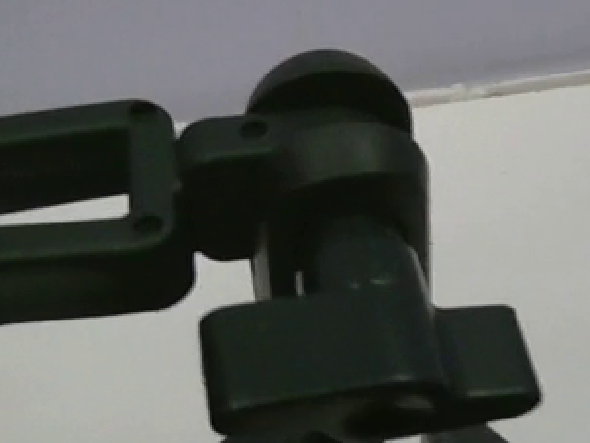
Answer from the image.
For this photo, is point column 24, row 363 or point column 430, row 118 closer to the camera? Point column 24, row 363.
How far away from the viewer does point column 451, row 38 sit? 525 millimeters.
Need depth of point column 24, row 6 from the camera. 472 millimeters.
